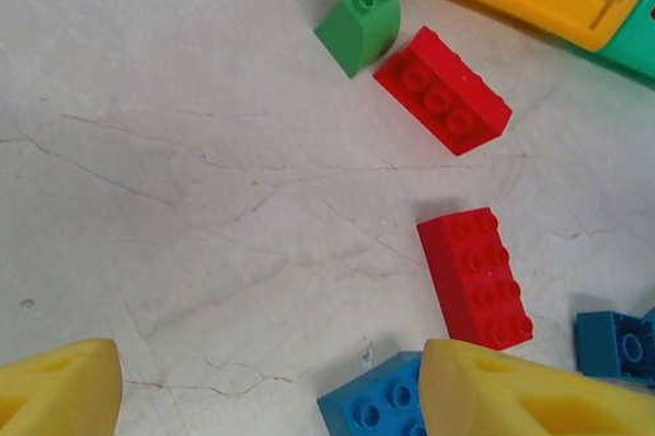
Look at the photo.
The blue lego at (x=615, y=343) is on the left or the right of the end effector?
My answer: right.
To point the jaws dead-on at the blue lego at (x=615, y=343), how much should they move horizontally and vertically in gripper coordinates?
To center the blue lego at (x=615, y=343) on the tool axis, the gripper moves 16.9 cm right and 10.8 cm down.
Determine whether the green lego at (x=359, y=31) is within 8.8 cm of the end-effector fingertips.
No.
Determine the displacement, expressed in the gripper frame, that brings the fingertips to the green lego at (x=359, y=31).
It's 4.3 cm right, 2.9 cm up and 17.8 cm forward in the gripper's frame.
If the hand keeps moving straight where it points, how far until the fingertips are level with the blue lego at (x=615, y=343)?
It's 11.6 cm.
